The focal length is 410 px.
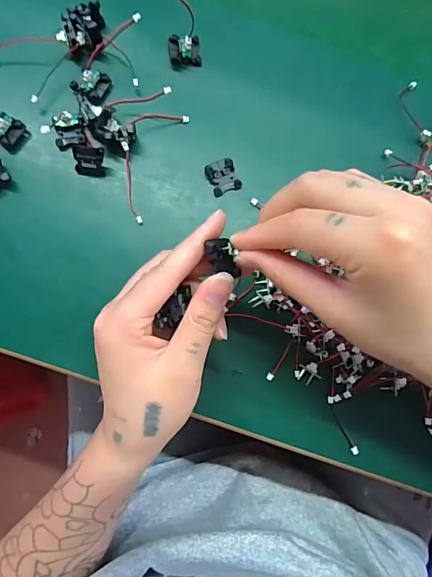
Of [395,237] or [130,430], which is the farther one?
[130,430]

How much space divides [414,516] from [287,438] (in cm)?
24.4

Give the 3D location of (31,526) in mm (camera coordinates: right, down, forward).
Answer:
(-124, 160, 273)

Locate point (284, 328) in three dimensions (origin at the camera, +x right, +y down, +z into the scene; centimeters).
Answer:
(4.8, 2.8, 28.3)

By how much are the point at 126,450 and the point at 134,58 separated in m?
0.278

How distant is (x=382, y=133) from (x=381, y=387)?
0.190 metres

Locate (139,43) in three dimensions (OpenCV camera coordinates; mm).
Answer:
(-58, -187, 311)

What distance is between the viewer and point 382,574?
1.170 feet

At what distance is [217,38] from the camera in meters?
0.311

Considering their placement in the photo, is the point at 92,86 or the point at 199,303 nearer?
the point at 199,303

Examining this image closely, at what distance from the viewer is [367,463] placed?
283 mm

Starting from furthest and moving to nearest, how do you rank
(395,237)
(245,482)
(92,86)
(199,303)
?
(245,482) > (92,86) > (199,303) > (395,237)

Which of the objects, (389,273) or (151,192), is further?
(151,192)

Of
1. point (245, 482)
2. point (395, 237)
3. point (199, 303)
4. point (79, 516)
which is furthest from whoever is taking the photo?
point (245, 482)

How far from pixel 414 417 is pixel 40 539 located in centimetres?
26.6

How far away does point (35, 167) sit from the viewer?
0.291m

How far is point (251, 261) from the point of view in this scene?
0.690ft

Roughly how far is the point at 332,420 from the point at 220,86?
10.14 inches

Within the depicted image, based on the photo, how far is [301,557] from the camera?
318mm

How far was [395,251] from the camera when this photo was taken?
15.7 centimetres

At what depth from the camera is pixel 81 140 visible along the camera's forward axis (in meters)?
0.293

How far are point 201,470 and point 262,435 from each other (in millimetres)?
146

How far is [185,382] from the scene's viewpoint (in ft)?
0.723
